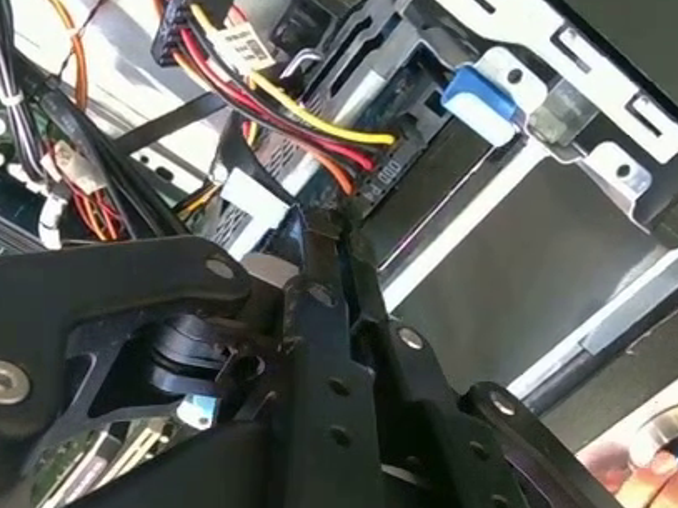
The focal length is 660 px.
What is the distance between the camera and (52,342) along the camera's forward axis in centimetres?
7.6

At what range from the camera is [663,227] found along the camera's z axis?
0.504ft

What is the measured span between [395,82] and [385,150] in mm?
19

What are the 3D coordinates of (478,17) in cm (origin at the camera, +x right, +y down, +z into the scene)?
(2.6, -4.5, 13.1)

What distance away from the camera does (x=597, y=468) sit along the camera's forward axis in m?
0.43

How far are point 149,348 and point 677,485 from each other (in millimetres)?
376

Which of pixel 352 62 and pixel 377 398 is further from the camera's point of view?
pixel 352 62

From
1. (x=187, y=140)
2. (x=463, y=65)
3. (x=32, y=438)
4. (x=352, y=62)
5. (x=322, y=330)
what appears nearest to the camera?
(x=32, y=438)

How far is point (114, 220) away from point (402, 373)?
0.599 ft

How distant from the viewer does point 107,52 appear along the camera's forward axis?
0.29 meters

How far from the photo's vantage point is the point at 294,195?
16.9 cm

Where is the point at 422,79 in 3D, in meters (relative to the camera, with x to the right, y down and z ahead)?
(0.019, -0.040, 0.156)

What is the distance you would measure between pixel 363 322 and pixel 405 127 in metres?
0.05

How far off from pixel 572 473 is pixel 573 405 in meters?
0.07

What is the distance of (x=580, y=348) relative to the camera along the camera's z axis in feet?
0.57

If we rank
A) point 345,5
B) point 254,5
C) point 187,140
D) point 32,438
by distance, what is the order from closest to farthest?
point 32,438, point 345,5, point 254,5, point 187,140

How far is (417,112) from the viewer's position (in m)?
0.15

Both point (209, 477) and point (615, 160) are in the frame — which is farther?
point (615, 160)

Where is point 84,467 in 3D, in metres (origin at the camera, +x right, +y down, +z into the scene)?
(-0.120, 0.101, 0.298)

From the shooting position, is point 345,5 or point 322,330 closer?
point 322,330

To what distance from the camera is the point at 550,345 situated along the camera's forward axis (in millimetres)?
179

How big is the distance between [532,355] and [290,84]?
0.11m

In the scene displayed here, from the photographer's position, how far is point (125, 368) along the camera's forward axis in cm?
10.1
